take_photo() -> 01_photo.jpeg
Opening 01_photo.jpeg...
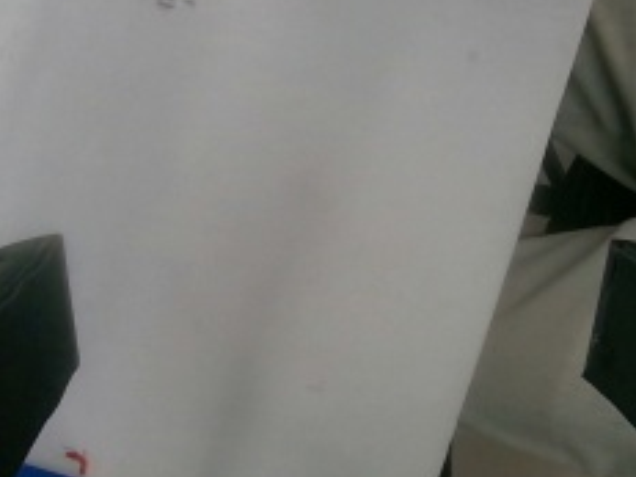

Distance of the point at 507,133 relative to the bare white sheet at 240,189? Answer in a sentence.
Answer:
The straight-line distance between the bare white sheet at 240,189 and the point at 507,133 is 10.9 cm.
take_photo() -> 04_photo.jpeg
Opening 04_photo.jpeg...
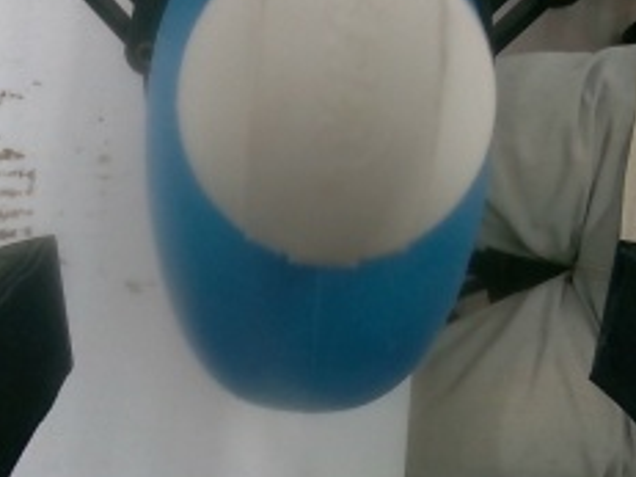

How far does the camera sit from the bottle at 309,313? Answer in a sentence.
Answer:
From the lens, the bottle at 309,313 is about 7.0 cm away.
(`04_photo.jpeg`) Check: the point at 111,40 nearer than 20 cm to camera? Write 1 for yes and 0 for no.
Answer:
0
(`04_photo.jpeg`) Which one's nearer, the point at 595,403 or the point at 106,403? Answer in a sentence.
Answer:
Between the point at 595,403 and the point at 106,403, the one more in the foreground is the point at 106,403.
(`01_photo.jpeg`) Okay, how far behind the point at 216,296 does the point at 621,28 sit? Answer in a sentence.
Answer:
The camera's distance to the point at 621,28 is greater than its distance to the point at 216,296 by 14.3 cm.
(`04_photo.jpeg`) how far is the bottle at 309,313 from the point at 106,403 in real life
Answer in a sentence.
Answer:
The segment joining the point at 106,403 and the bottle at 309,313 has a length of 30.3 cm.
